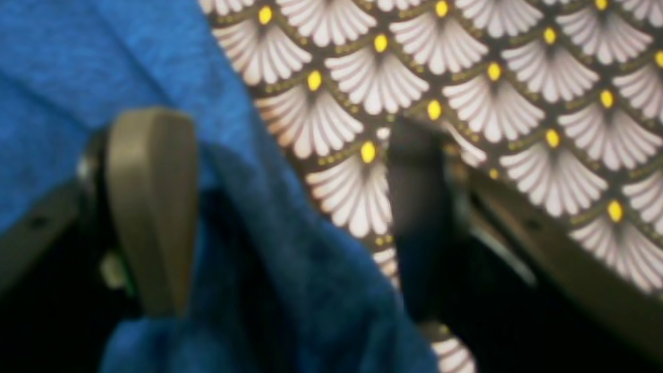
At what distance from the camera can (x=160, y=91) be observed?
14.0 cm

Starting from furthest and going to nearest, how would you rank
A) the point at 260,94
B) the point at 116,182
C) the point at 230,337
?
the point at 260,94 > the point at 230,337 > the point at 116,182

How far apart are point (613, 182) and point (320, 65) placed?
0.100 meters

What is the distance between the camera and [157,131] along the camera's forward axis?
8.7 cm

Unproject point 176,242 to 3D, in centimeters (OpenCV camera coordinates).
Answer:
(-3.0, 1.1, 9.3)

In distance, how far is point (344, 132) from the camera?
15.3 centimetres

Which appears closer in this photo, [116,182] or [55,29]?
[116,182]

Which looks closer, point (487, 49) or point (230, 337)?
point (230, 337)

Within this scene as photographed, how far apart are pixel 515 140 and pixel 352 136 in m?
0.053

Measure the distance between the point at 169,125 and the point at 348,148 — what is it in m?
0.069

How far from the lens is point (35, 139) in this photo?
5.25 inches

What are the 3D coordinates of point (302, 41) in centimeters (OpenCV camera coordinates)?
(-1.0, -4.8, 16.1)

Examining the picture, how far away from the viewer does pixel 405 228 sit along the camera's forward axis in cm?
10.1

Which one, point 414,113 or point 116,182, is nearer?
point 116,182

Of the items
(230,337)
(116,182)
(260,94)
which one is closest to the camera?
(116,182)

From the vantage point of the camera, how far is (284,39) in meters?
0.160

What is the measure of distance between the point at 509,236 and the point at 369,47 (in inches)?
4.11

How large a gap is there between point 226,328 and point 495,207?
77mm

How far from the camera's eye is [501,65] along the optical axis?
0.172 meters

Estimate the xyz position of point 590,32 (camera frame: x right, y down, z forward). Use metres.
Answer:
(0.091, -0.055, 0.183)

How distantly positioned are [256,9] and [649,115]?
13.6 cm

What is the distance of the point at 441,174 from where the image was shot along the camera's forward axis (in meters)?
0.087

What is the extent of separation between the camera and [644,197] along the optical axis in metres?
0.162
